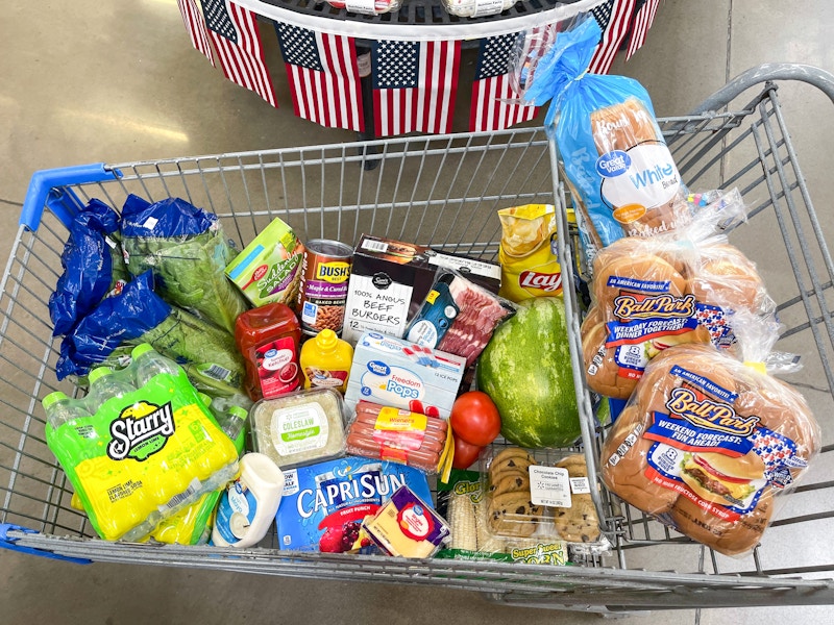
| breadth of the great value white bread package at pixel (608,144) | 13 centimeters |
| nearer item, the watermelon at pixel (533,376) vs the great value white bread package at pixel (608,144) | the great value white bread package |
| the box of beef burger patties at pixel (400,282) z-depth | 122 centimeters |
